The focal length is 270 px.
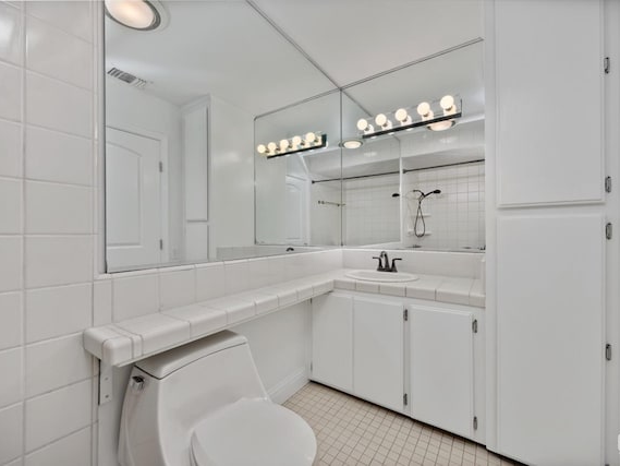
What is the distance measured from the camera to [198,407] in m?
1.05

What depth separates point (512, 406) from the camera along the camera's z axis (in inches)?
52.1

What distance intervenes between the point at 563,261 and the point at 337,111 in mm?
2120

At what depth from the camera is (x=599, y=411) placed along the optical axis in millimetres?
1145

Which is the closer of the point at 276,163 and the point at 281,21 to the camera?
the point at 281,21

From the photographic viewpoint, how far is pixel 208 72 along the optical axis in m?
1.56

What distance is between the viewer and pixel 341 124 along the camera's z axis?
2.65 meters

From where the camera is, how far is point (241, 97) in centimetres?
183

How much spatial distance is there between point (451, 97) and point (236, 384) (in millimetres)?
2403

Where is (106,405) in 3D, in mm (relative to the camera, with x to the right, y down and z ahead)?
(-762, 643, 1003)

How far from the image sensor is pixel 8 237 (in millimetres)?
785

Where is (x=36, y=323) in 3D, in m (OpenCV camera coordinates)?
(-0.85, 0.28, 0.83)

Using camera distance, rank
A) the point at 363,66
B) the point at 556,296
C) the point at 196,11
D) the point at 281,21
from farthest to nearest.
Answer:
the point at 363,66 > the point at 281,21 > the point at 196,11 > the point at 556,296

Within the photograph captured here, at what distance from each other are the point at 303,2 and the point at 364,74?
84 centimetres

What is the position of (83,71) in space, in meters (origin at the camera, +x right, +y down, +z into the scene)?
(-0.80, -0.57, 0.94)

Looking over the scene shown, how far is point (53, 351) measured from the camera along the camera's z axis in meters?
0.87

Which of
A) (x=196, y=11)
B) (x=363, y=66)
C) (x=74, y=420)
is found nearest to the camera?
(x=74, y=420)

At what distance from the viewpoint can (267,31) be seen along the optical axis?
72.4 inches

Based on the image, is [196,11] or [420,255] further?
[420,255]

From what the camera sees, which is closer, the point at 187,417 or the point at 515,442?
the point at 187,417

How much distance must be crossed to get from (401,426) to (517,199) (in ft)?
4.76

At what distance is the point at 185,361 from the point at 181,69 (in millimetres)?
1412

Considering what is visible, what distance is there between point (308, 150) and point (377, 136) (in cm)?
66
